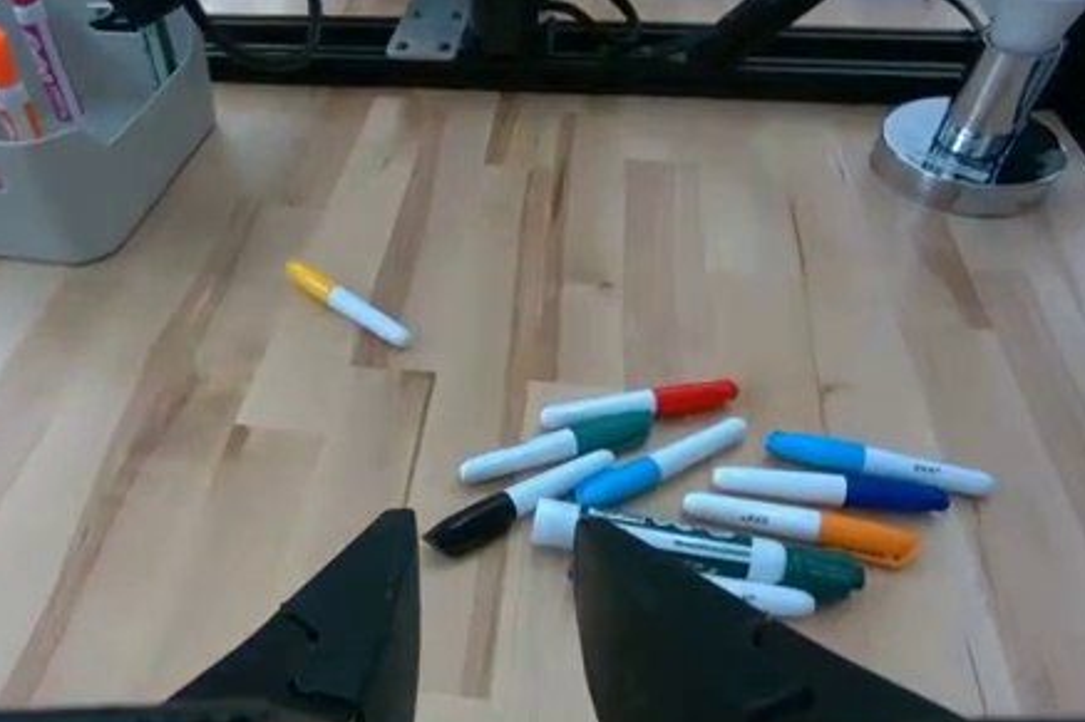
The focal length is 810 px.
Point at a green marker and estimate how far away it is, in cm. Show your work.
Location: (731, 554)
Edge pixels: (534, 519), (863, 585)
Size in the image = sqrt((863 - 534)^2 + (585 - 519)^2) = 336 px
Actual size ≈ 12.1 cm
Distance from the camera = focal length * actual size / size in the image = 810 * 12.1 / 336 = 29.2 cm
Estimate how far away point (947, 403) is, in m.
0.359
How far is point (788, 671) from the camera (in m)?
0.065
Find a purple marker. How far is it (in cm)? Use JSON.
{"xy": [36, 13], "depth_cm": 47.6}
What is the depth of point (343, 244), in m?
0.458
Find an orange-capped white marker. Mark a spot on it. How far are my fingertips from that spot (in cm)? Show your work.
Where the fingertips would meet: pixel (506, 550), depth ≈ 11.0 cm
Orange-capped white marker: pixel (885, 547), depth ≈ 30.2 cm
Forward = object depth - fingertip depth = 30.2 - 11.0 = 19.2 cm
Right of the fingertips ≈ 16.1 cm
Down from the fingertips ≈ 3.3 cm
Distance = sqrt(forward^2 + right^2 + down^2) = sqrt(19.2^2 + 16.1^2 + 3.3^2) = 25.3 cm
